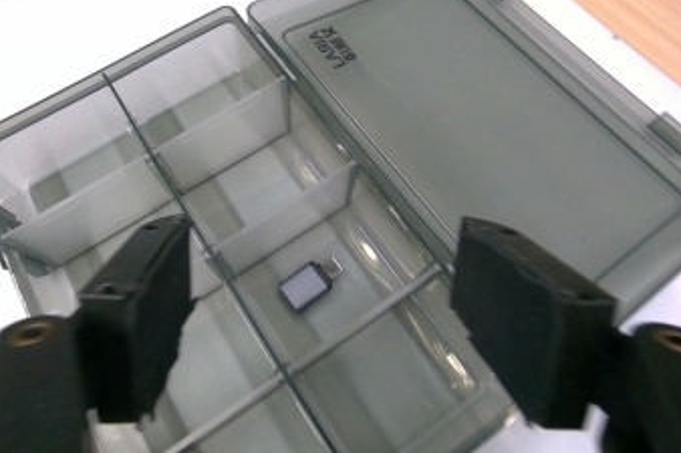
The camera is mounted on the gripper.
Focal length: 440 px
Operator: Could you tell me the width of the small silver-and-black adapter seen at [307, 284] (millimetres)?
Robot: 13 mm
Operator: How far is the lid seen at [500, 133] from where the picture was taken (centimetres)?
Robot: 20.7 cm
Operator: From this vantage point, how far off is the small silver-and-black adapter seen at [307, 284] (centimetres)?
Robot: 18.2 cm
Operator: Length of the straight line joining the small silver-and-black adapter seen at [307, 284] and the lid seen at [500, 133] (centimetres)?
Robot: 11.8 cm
